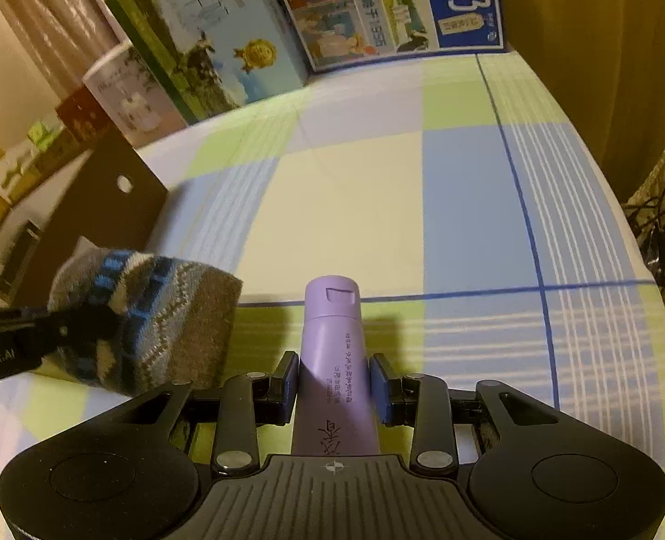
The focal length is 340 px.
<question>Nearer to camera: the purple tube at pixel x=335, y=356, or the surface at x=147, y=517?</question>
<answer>the surface at x=147, y=517</answer>
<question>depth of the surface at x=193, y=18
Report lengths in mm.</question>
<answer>328 mm</answer>
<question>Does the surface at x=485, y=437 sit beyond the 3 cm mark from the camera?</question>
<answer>yes</answer>
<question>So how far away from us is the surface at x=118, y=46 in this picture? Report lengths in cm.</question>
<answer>38.4 cm</answer>
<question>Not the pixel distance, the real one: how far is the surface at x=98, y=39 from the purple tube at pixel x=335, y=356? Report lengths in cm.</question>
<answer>173.4 cm</answer>
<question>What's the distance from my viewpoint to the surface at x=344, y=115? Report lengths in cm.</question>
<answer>35.1 cm</answer>
